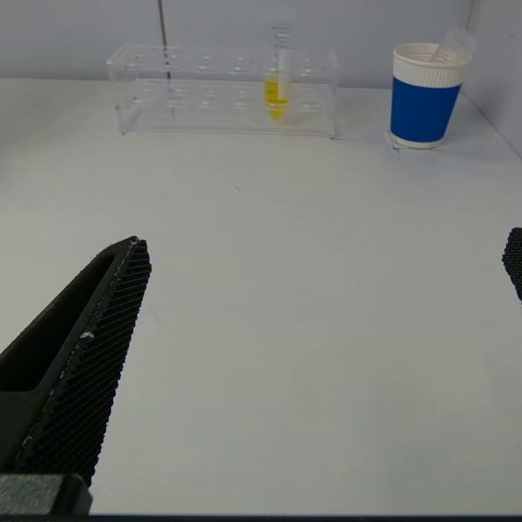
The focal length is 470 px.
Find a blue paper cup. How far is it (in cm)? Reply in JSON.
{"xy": [427, 80], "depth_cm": 45.3}
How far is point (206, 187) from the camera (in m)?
0.427
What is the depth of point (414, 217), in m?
0.400
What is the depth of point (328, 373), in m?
0.268
